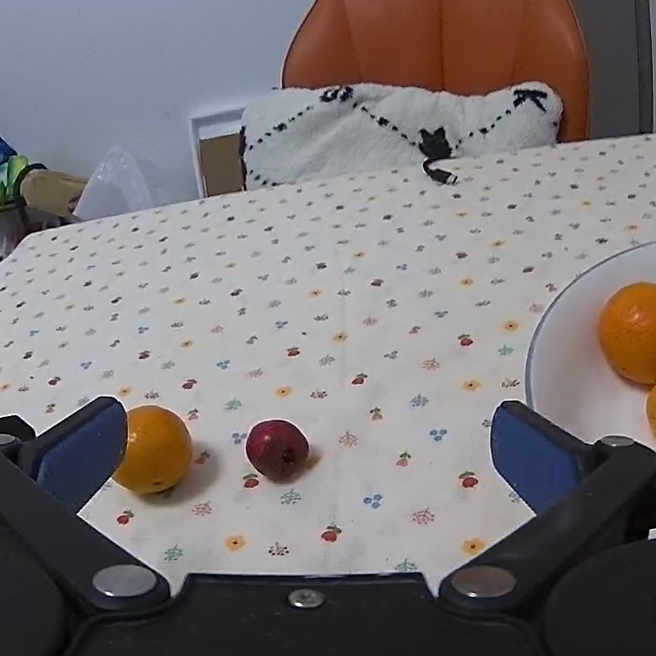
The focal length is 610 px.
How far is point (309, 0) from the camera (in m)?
1.574
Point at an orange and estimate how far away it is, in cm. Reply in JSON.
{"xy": [645, 325], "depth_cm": 21.5}
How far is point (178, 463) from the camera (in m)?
0.233
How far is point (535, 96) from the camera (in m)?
0.752
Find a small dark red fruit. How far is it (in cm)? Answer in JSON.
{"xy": [277, 447], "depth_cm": 23.3}
